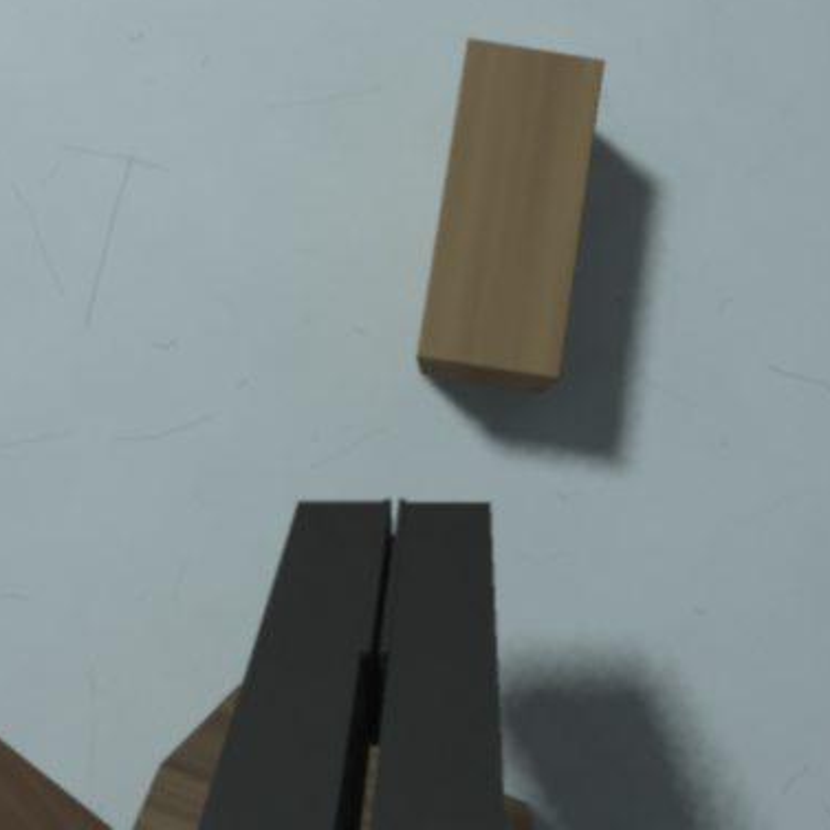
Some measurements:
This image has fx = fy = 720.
I need the approach-axis distance from the fingertips to the block near column 509, row 216. Measure in m. Just the number. 0.052
The point at column 714, row 100 vs. the point at column 434, row 282 — which is nearer the gripper? point at column 434, row 282
Would the hand remain short of the point at column 186, row 313 following a 0.09 m forward move along its axis? Write 1 for yes and 0 for no. 0
If the jaws kept going straight ahead, would they pass within 0.02 m of the block near column 509, row 216? Write 1 for yes and 0 for no. 0
If I wanted my jaws lined up with the point at column 186, row 313, how far would I slide sideways? Measure in m. Just the number. Use signs: + is right. -0.051
